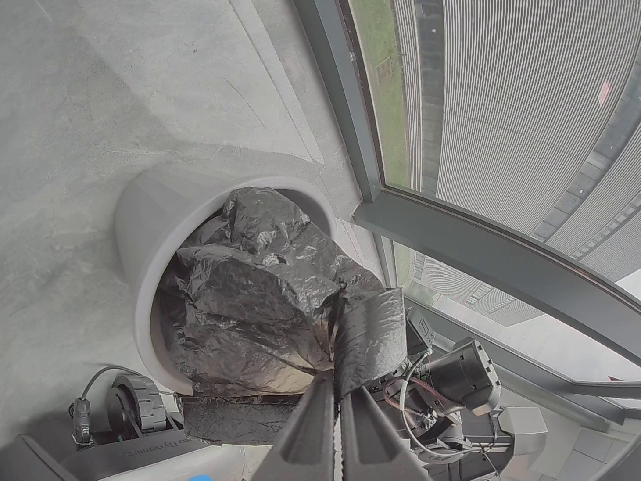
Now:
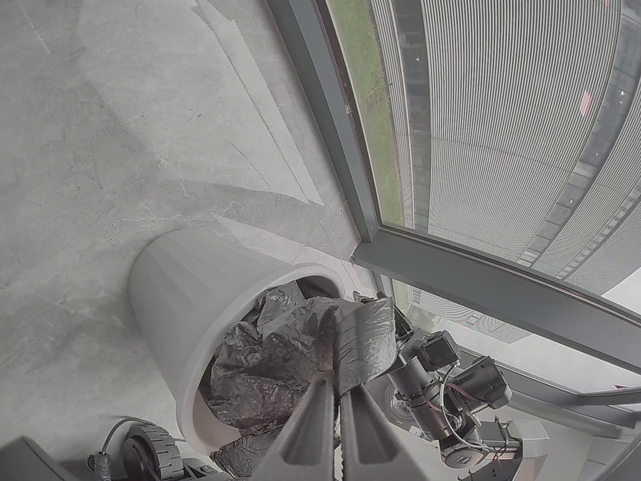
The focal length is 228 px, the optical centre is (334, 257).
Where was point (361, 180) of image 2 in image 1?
[365, 133]
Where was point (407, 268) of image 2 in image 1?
[409, 231]
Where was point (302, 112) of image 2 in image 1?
[304, 56]
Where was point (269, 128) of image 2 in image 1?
[268, 68]
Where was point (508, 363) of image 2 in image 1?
[505, 343]
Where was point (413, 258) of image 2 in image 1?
[415, 221]
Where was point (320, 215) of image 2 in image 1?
[319, 166]
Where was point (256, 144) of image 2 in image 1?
[253, 83]
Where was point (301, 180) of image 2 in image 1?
[300, 126]
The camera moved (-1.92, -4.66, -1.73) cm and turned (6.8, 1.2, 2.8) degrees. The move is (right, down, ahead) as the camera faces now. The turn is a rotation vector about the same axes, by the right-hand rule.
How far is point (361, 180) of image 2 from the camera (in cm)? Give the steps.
In image 1: (365, 133)
Lens distortion: too large to triangulate
Depth by eye ≈ 58.0 cm
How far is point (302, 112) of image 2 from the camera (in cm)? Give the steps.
In image 1: (304, 56)
Lens distortion: too large to triangulate
Depth by eye ≈ 38.7 cm
